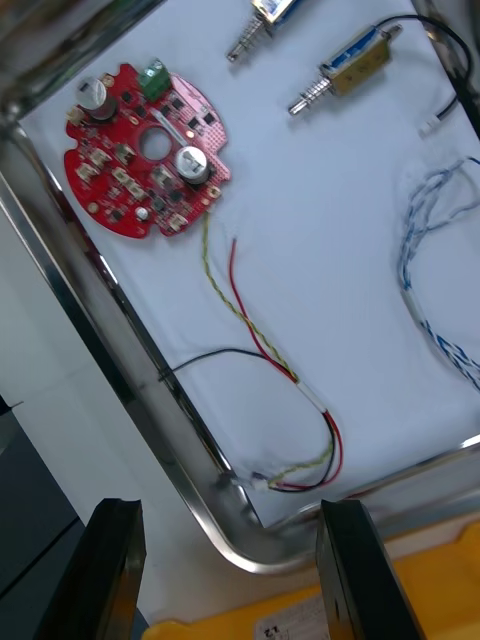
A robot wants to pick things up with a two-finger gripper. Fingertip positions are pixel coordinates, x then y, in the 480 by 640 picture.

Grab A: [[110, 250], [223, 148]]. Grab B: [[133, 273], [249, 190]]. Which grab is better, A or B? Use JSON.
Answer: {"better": "A", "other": "slips"}

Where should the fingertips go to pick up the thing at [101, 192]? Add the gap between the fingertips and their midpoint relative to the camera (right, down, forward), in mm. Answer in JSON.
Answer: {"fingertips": [[104, 242], [216, 134]], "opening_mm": 88, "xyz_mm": [-41, -72, 221]}

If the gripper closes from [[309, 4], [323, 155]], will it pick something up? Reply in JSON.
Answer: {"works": false, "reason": "slips"}

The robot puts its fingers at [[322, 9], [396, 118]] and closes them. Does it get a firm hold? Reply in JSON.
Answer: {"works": true}

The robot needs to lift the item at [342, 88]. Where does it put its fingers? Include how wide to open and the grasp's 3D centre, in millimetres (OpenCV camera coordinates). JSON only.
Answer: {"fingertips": [[338, 28], [378, 101]], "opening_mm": 40, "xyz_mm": [63, -126, 194]}

